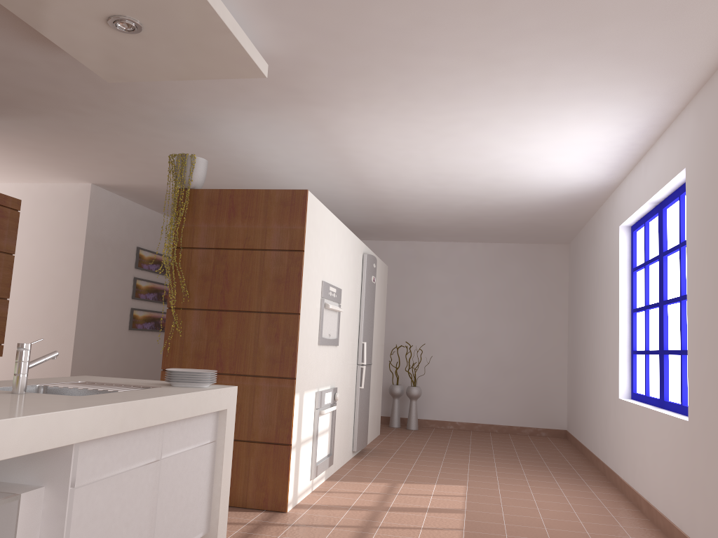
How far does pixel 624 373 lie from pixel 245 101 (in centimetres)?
366

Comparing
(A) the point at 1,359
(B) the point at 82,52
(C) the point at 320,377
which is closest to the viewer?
(B) the point at 82,52

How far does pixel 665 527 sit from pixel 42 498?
346 centimetres

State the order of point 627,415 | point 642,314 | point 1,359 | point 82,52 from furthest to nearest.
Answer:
1. point 1,359
2. point 642,314
3. point 627,415
4. point 82,52

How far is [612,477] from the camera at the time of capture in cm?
518

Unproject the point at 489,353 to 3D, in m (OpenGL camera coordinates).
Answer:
(1.73, -1.12, -8.22)

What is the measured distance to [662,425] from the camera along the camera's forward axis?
388cm

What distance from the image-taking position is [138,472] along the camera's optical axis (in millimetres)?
2207

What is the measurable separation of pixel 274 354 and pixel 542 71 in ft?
7.38

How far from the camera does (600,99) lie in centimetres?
357

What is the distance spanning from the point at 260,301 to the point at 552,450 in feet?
14.2

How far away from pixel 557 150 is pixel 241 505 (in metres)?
3.22

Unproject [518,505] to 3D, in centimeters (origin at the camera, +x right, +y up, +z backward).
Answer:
(109, -161, -424)

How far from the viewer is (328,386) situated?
471cm

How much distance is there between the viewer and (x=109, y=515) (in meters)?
2.04

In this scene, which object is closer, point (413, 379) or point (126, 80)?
point (126, 80)

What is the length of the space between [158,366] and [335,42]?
5667mm

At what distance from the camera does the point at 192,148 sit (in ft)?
16.1

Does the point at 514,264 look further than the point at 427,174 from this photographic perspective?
Yes

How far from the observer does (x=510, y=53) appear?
3077 millimetres

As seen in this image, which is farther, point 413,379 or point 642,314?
point 413,379

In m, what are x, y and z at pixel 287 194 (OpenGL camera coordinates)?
(-0.46, 0.48, -4.01)

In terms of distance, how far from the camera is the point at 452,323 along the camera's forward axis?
836cm
